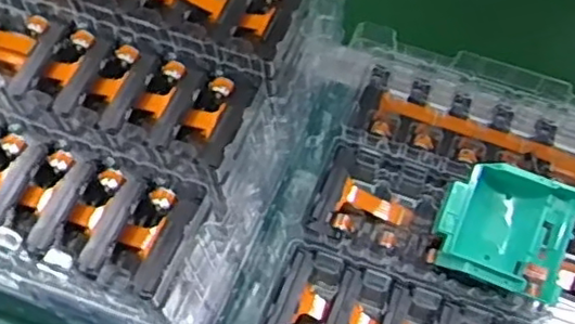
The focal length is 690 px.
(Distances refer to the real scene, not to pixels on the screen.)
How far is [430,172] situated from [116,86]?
0.724ft

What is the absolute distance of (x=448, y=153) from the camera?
0.513 m

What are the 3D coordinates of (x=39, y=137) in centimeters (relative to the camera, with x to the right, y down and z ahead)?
(-15.0, -1.5, 42.3)

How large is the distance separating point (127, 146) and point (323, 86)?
159 mm

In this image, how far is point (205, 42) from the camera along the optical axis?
453 mm

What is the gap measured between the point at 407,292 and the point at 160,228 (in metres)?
0.161

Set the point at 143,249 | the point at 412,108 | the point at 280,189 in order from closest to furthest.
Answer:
the point at 143,249 → the point at 280,189 → the point at 412,108

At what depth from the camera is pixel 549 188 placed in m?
0.430

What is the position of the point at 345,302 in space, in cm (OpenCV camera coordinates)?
(3.6, 8.9, 43.5)

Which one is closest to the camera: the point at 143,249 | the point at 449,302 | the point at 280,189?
the point at 143,249

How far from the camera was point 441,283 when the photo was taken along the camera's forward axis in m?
0.449

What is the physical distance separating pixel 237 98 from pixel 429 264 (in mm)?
168

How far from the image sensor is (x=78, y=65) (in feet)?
1.474

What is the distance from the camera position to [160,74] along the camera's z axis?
0.448m

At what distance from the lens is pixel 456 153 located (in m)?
0.511

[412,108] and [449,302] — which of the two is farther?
[412,108]

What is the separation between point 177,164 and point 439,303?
7.31 inches

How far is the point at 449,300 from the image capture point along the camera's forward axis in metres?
0.436

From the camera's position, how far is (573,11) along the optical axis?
0.736 metres

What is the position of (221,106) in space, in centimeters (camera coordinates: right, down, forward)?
(-4.1, -3.5, 43.3)

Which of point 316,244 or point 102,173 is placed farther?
point 316,244

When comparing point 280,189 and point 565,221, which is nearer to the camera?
point 565,221

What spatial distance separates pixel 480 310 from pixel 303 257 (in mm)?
118
